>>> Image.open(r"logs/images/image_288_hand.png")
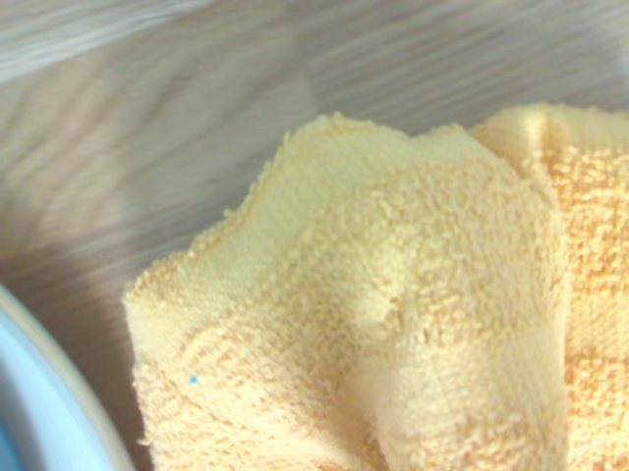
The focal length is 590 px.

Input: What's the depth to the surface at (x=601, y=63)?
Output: 15.7 cm
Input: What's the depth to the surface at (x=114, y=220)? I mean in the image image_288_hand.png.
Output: 17.1 cm
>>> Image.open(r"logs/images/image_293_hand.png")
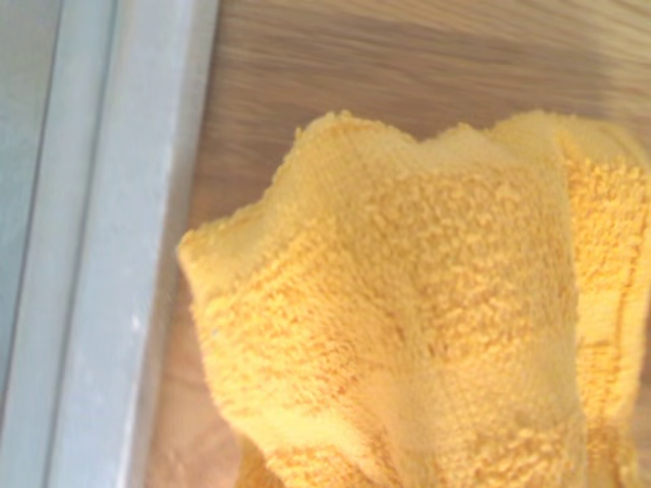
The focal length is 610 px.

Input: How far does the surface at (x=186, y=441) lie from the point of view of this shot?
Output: 17.9 cm
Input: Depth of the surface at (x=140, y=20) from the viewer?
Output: 16.8 cm
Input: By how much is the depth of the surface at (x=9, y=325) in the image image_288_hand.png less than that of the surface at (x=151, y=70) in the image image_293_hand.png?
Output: 2.3 cm
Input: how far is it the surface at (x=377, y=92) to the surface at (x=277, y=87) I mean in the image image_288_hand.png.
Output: 2.8 cm
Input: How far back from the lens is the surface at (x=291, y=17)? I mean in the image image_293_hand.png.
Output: 17.6 cm
